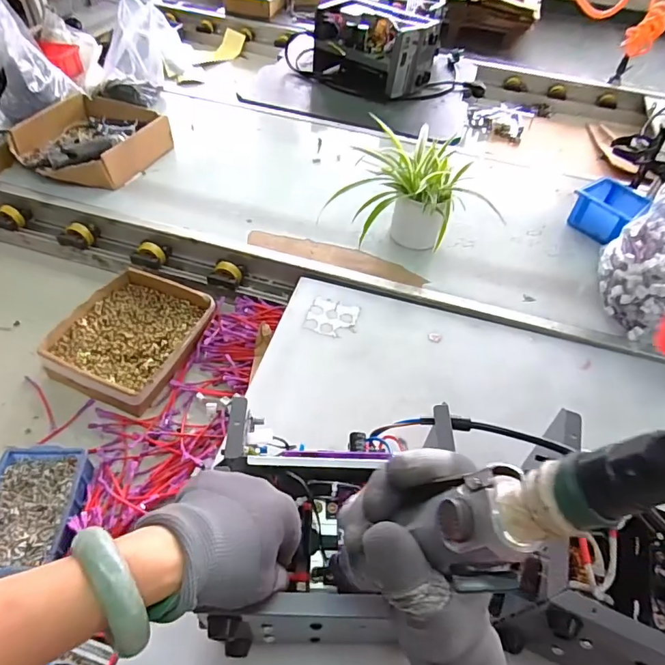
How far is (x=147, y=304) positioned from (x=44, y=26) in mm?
803

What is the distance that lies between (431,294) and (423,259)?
0.098 meters

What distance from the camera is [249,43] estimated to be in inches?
61.88

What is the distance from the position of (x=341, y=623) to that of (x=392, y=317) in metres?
0.431

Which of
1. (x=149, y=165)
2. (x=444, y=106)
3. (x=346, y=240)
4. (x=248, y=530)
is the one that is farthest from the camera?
(x=444, y=106)

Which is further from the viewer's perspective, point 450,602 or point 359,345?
point 359,345

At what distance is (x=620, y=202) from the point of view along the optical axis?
2.851 ft

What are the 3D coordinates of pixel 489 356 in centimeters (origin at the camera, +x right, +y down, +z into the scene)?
(23.2, 3.6, 67.6)

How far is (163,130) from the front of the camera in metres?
0.958

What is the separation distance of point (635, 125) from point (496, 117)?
1.350ft

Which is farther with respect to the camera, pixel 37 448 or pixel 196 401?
pixel 196 401

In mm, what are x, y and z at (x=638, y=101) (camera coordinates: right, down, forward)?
(936, -706, 1398)

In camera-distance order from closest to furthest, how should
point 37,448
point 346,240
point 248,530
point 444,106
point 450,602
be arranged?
1. point 450,602
2. point 248,530
3. point 37,448
4. point 346,240
5. point 444,106

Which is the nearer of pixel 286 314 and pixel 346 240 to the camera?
pixel 286 314

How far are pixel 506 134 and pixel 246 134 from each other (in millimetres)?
736

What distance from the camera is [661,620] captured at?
14.30 inches

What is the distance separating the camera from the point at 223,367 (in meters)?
0.713

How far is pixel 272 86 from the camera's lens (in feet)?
4.071

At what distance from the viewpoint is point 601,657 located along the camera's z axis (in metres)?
0.409

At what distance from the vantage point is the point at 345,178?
0.957 meters

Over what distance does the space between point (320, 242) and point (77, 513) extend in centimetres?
54.5

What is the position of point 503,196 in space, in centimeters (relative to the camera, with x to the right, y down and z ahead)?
(35.9, -28.4, 95.9)

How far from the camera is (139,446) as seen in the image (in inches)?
24.82
